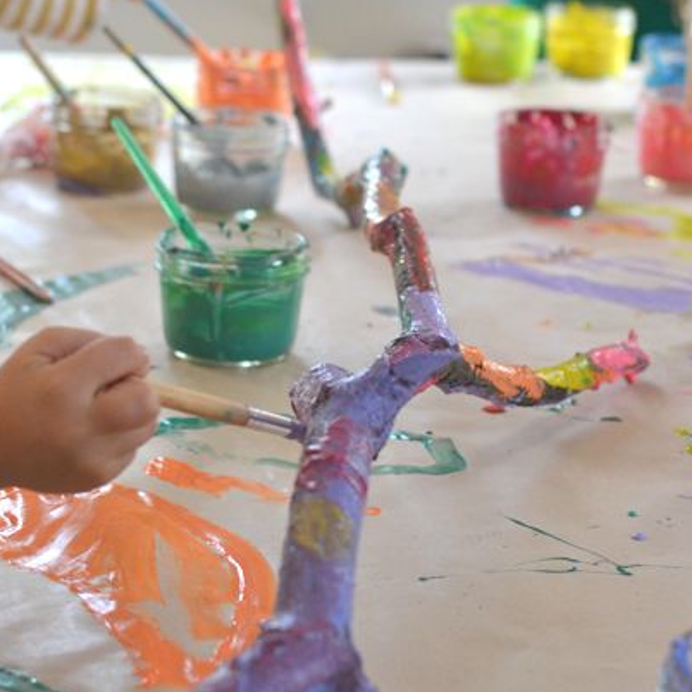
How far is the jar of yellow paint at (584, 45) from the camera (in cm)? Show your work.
Edges: (543, 40), (634, 40)
Physical span across the view ≈ 11.4 cm
Span in the image = 634 - 543 = 91 px
Focal length ≈ 1840 px
Depth = focal length * physical span / span in the image = 1840 * 11.4 / 91 = 230.5 cm
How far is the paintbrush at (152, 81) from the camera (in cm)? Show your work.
Edges: (104, 28), (197, 125)
Physical span across the view ≈ 12.6 cm
Span in the image = sqrt((197 - 104)^2 + (125 - 28)^2) = 134 px
Depth = focal length * physical span / span in the image = 1840 * 12.6 / 134 = 173.0 cm
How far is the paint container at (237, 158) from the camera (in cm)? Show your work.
Edges: (171, 155), (287, 155)
Physical span across the view ≈ 10.2 cm
Span in the image = 287 - 171 = 116 px
Depth = focal length * physical span / span in the image = 1840 * 10.2 / 116 = 161.8 cm
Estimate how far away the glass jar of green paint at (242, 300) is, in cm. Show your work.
Edges: (249, 213), (249, 368)
Physical span across the view ≈ 10.5 cm
Span in the image = 368 - 213 = 155 px
Depth = focal length * physical span / span in the image = 1840 * 10.5 / 155 = 124.6 cm
